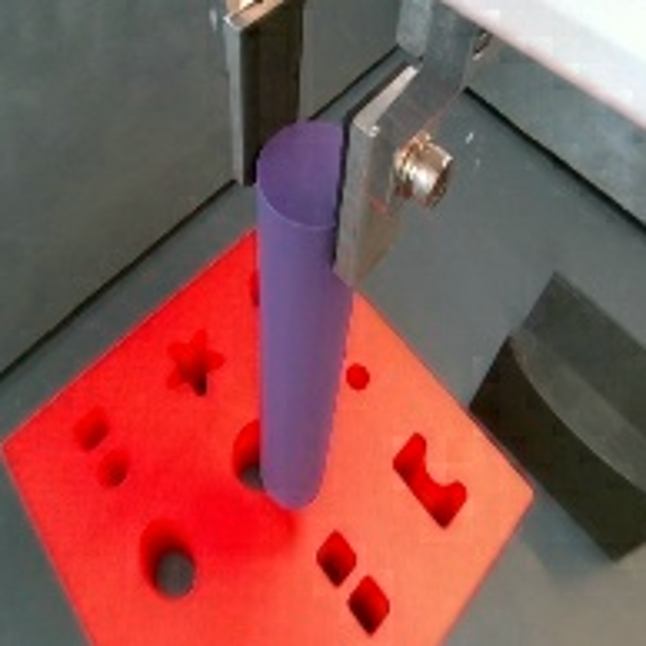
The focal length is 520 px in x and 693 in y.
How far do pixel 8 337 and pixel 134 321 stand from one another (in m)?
0.090

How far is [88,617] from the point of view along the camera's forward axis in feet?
0.859

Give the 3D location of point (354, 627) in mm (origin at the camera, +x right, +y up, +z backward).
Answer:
(16, -120, -277)

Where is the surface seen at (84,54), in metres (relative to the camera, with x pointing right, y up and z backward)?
(-0.179, 0.152, -0.374)

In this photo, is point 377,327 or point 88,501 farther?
point 377,327

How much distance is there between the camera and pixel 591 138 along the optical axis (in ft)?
1.720

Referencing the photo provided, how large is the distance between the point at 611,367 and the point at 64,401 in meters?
0.382

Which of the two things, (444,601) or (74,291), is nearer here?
(444,601)

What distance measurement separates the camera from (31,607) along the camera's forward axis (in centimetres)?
30.4

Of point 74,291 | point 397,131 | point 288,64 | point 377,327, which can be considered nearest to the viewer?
point 397,131

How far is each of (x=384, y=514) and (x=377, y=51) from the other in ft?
1.284

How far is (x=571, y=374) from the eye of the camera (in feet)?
1.358

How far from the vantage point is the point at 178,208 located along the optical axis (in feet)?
1.414

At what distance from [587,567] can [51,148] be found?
1.411ft

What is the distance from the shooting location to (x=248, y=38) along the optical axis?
0.132m

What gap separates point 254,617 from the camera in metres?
0.273

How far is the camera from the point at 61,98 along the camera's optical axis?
1.201 ft

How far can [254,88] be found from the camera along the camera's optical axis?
5.57 inches

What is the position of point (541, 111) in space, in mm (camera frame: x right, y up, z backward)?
(218, 160, -538)

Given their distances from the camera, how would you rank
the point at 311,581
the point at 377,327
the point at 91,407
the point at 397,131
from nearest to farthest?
the point at 397,131, the point at 311,581, the point at 91,407, the point at 377,327

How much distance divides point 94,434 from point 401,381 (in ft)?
0.648

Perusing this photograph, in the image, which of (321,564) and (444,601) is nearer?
(444,601)

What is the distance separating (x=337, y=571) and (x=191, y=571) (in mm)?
91
